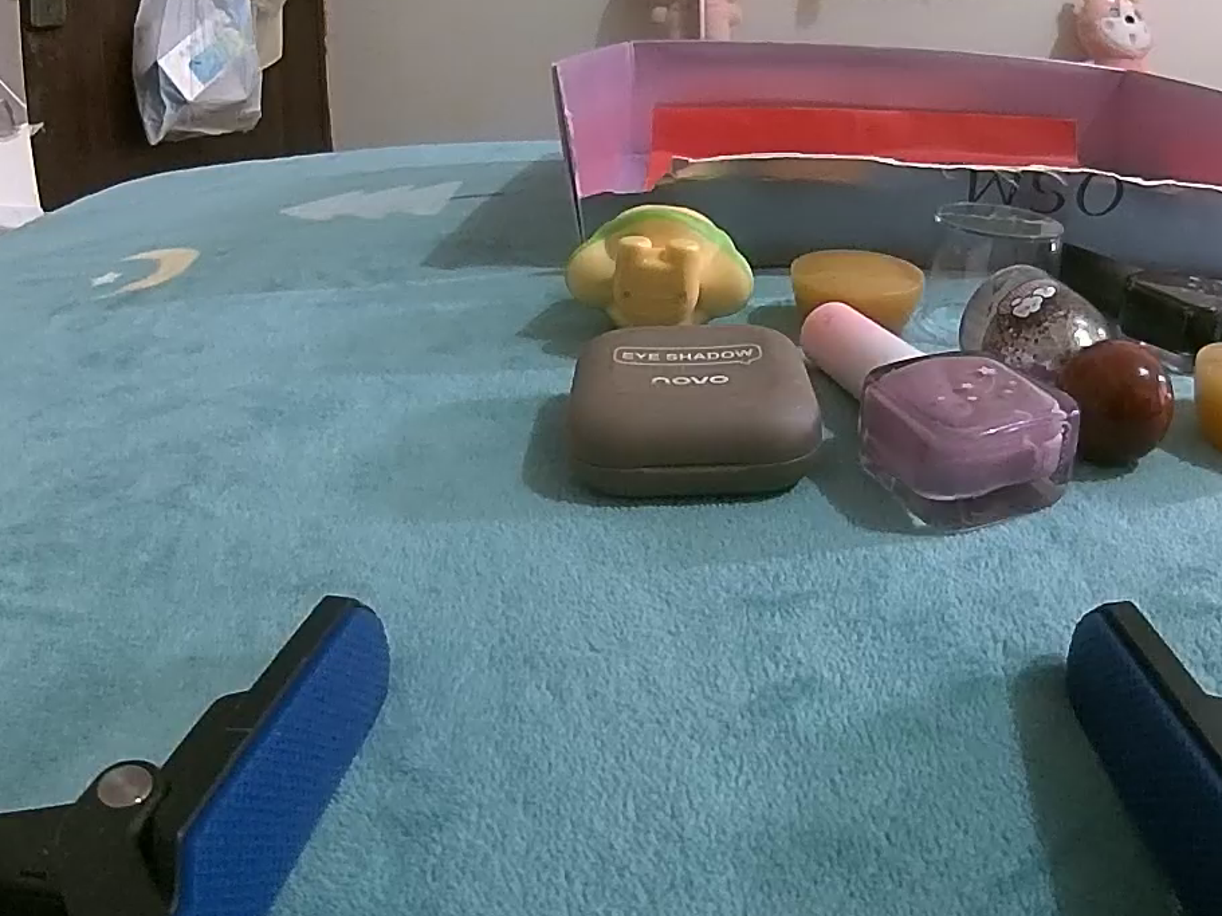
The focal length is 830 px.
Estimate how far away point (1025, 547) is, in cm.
13.7
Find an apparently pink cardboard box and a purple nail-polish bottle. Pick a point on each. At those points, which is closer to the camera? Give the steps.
Apparently pink cardboard box: at (1158, 205), depth: about 26.0 cm
Purple nail-polish bottle: at (965, 435), depth: about 14.1 cm
Comparison: 14.1 < 26.0
Closer: purple nail-polish bottle
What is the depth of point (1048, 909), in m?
0.07
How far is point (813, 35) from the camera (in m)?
1.34
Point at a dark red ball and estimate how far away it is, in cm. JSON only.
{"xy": [1120, 386], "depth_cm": 15.5}
